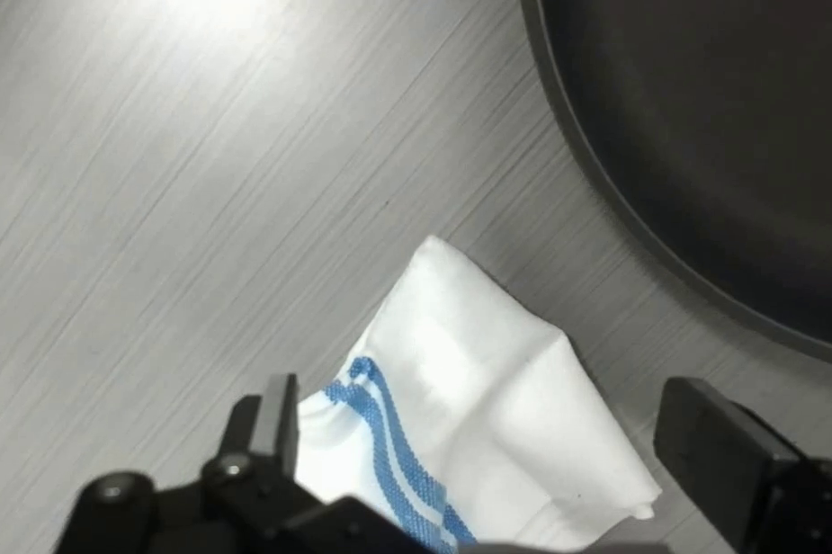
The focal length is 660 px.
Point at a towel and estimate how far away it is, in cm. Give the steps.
Location: (495, 386)
Edges: (353, 347), (603, 535)
Size in pixels = √((603 - 353)² + (535 - 347)²) = 313 px
Real size ≈ 13.9 cm
Distance = focal length × real size / size in pixels = 660 × 13.9 / 313 = 29.3 cm
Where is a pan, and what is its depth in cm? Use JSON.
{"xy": [765, 162], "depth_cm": 25.3}
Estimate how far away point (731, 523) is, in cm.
13.1
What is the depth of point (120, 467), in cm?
32.1
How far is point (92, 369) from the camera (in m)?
0.309
